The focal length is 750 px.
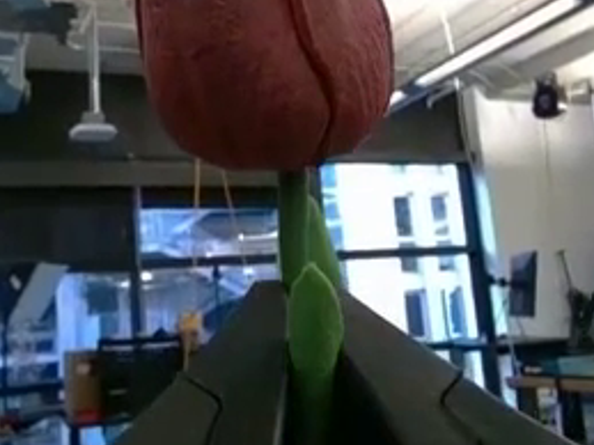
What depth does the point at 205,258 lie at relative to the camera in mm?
4735

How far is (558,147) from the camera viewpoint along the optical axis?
214.79 inches

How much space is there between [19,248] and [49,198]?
0.364 m

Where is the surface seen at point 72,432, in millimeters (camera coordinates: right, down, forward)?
(-1141, 1057, 3696)

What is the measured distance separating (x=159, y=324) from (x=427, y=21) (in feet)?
7.919

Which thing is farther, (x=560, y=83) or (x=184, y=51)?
(x=560, y=83)

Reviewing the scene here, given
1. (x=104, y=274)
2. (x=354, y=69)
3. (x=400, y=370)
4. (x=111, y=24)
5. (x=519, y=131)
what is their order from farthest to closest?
(x=519, y=131) → (x=104, y=274) → (x=111, y=24) → (x=354, y=69) → (x=400, y=370)

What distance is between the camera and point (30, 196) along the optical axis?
176.51 inches

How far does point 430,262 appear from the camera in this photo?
17.107ft

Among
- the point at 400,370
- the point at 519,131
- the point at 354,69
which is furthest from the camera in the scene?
the point at 519,131

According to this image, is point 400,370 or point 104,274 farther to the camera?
point 104,274

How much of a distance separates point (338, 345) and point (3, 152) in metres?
4.693

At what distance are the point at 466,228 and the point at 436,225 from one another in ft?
0.711

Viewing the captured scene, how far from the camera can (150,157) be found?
4.681m

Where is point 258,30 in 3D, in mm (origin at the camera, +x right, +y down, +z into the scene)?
(-5, -25, 94)

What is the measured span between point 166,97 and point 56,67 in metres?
4.795

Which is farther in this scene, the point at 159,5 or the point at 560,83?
the point at 560,83

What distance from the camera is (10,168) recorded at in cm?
439.3

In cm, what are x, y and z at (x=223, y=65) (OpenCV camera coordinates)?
(-1.0, -2.0, 9.4)

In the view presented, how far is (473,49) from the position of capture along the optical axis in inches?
137.95

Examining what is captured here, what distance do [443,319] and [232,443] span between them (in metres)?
5.216

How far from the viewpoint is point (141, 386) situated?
368.6 cm

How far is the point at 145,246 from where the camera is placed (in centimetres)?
464.0
